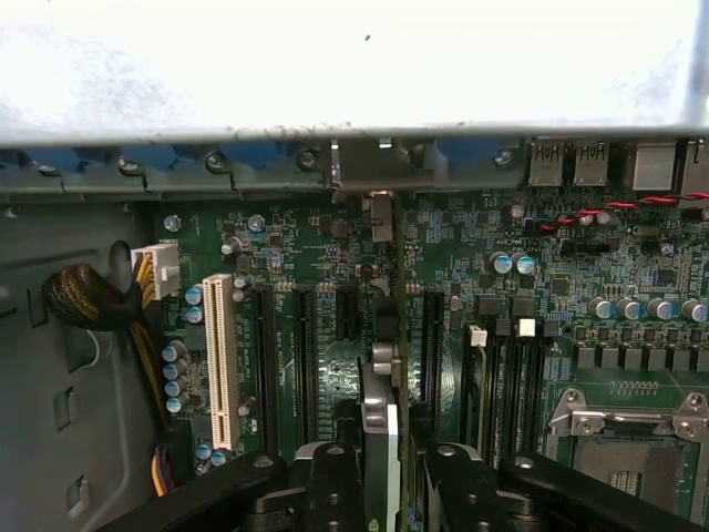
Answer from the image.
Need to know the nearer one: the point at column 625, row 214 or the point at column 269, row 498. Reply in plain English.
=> Should be the point at column 269, row 498.
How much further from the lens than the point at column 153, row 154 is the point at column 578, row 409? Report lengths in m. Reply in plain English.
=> The point at column 578, row 409 sits 0.12 metres further back.
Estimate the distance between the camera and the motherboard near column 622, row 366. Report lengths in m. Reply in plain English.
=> Its depth is about 0.20 metres.
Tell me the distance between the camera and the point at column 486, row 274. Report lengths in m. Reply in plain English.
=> 0.20 metres, roughly.
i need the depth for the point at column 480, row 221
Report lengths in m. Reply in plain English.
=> The point at column 480, row 221 sits about 0.20 metres away.
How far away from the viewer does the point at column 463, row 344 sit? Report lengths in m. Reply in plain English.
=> 0.21 metres, roughly.
